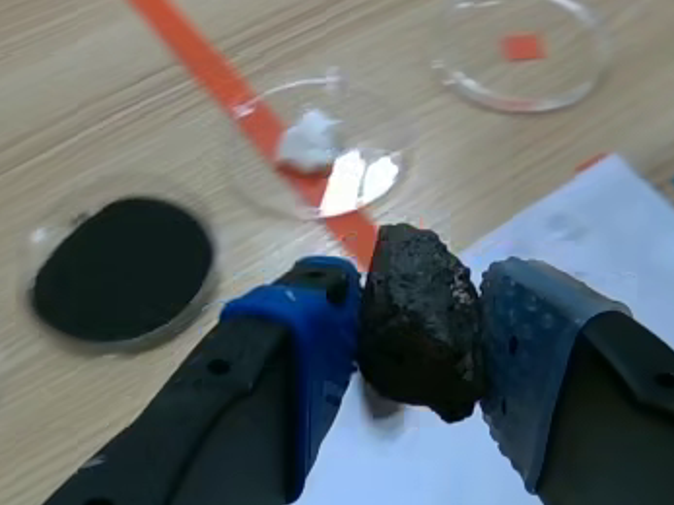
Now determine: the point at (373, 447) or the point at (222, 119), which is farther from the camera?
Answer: The point at (222, 119)
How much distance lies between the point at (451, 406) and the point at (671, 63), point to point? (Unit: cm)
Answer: 33.7 centimetres
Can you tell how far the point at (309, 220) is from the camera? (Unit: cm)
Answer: 35.5 centimetres
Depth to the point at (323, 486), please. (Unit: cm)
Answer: 28.4 centimetres
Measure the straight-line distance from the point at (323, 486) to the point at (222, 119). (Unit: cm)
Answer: 19.8 centimetres
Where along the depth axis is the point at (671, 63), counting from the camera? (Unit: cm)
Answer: 40.9 centimetres
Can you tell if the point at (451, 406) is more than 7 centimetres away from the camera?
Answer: Yes
